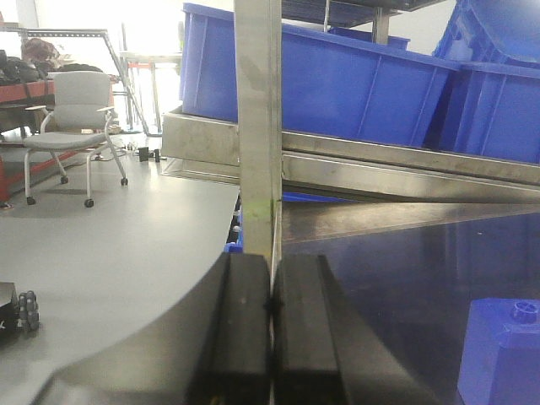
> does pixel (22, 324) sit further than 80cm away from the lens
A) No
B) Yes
B
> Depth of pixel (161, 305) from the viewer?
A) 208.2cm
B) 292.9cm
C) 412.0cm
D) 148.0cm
D
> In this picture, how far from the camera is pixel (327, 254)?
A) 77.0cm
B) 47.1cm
B
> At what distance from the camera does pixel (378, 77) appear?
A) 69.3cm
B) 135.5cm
A
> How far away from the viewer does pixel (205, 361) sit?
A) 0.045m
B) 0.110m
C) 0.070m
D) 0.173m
C
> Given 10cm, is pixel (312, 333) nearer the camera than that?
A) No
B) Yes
B
